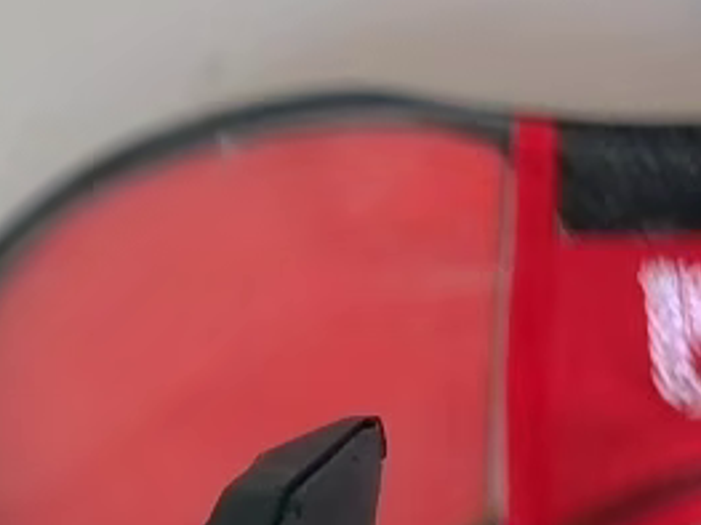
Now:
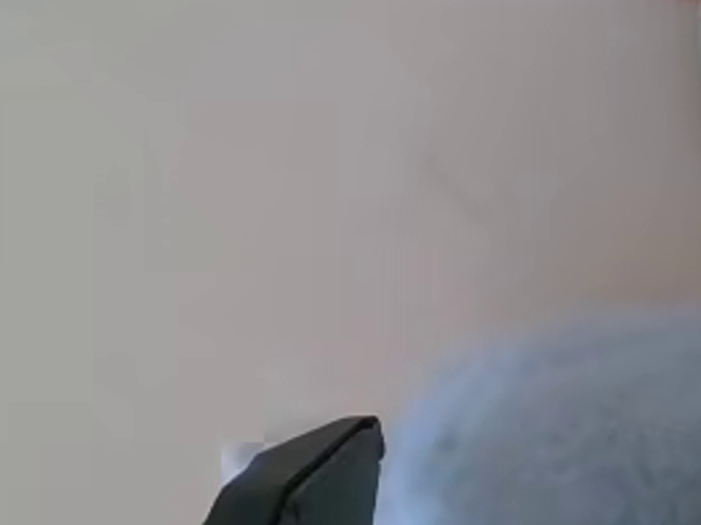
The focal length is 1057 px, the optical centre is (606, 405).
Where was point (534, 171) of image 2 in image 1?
out of view
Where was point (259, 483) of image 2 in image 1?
on the gripper
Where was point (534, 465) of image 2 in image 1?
out of view
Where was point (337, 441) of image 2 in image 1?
on the gripper
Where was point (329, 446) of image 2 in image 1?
on the gripper
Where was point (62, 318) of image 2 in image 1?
out of view
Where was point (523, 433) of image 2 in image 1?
out of view
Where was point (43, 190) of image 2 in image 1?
out of view
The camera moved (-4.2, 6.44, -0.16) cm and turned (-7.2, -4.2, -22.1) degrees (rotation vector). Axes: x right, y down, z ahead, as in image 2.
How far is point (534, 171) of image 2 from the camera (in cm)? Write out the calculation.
In image 1: out of view, so can't triangulate
Depth by eye ~ 24.1 cm
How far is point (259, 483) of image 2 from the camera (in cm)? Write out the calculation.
In image 1: it moves with the camera, so can't triangulate
Depth by eye ~ 9.9 cm
